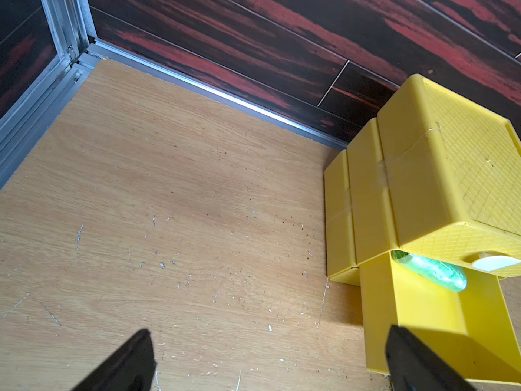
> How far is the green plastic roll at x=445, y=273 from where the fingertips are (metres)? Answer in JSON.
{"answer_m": 0.347}
